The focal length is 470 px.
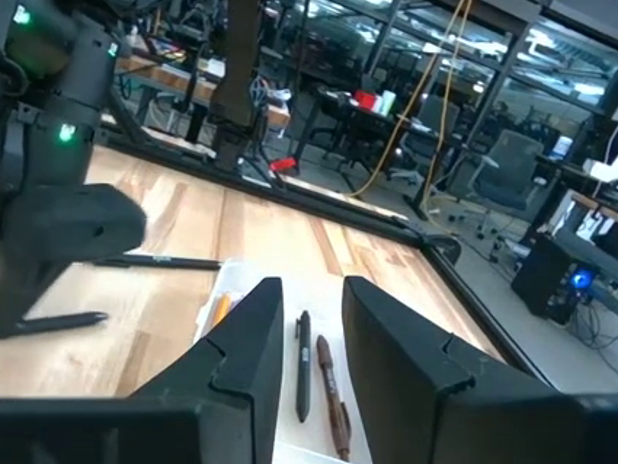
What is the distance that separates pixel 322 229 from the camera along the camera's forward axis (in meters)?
0.740

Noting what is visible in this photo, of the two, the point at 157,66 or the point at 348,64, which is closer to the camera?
the point at 157,66

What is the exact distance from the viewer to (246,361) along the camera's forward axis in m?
0.066

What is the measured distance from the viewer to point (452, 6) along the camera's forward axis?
4.354 metres

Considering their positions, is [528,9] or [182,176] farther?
[528,9]

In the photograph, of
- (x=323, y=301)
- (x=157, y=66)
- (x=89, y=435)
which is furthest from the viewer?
(x=157, y=66)

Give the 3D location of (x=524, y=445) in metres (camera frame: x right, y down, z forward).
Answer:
(0.021, 0.021, 0.048)

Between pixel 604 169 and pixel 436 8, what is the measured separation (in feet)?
6.623

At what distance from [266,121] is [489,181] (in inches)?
156.20

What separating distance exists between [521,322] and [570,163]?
1.398m

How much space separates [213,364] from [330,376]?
0.351m

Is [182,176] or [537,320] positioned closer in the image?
[182,176]

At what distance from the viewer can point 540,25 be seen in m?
4.529

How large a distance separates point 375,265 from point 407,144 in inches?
152.94

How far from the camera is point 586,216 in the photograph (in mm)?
3620

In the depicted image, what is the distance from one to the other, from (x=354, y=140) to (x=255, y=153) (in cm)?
361.9

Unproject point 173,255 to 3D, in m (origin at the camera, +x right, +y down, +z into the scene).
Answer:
(-0.142, 0.024, 0.489)

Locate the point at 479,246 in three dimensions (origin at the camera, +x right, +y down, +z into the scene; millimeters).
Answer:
(1459, 122, 4171)

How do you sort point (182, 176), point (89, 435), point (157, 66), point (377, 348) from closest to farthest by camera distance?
point (89, 435) → point (377, 348) → point (182, 176) → point (157, 66)

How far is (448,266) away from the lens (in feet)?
2.426

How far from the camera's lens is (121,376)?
31.4 centimetres

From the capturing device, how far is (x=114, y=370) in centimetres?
31.7

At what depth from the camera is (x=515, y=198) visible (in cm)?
427.5
